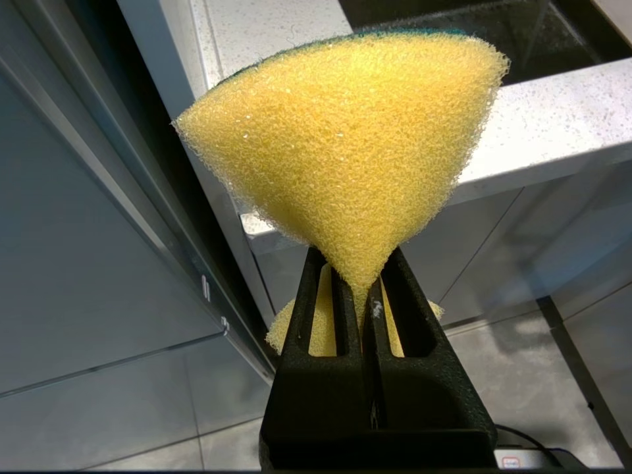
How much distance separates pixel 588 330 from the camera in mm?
991

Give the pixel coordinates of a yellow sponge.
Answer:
(349, 145)

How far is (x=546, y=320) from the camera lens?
116.8 cm

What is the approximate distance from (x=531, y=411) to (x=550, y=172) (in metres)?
0.898

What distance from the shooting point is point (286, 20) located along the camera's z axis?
447mm

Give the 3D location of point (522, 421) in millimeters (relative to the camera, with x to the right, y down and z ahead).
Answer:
(528, 470, 1074)

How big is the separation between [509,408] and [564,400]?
14.5 centimetres

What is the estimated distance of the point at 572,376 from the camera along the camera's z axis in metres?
1.115

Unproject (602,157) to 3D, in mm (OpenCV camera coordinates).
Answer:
(287, -80, 425)

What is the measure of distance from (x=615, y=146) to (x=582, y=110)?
0.164 ft

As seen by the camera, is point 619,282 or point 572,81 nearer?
point 572,81

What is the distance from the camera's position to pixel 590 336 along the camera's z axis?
99.7cm

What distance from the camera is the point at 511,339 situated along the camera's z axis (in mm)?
1173

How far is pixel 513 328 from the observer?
1.189m

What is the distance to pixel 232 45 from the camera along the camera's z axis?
0.430m

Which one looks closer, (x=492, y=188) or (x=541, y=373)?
(x=492, y=188)

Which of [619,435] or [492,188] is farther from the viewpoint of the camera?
[619,435]

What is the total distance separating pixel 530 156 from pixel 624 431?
927 mm
